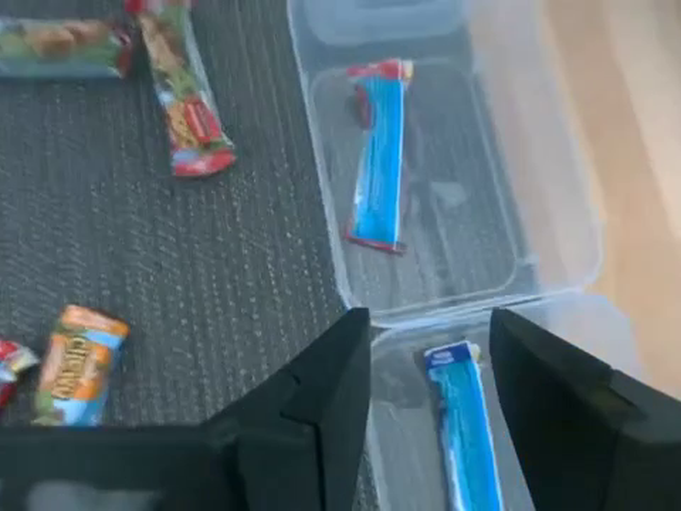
- What depth does the camera see the surface at 522,261 at? Answer in a sentence.
- In camera coordinates, the surface at 522,261 has a depth of 32cm.
- how far the surface at 136,46 from the surface at 20,270
Answer in a sentence.
- Between the surface at 136,46 and the surface at 20,270, the distance is 16cm.
- Please give distance of the surface at 535,237 from the surface at 498,449. Answer in a sentence.
- Measured in 3D, the distance from the surface at 535,237 to the surface at 498,449 is 15cm.
- Estimate how far from the lens the surface at 535,237 is. Answer in a sentence.
- The depth of the surface at 535,237 is 32cm.
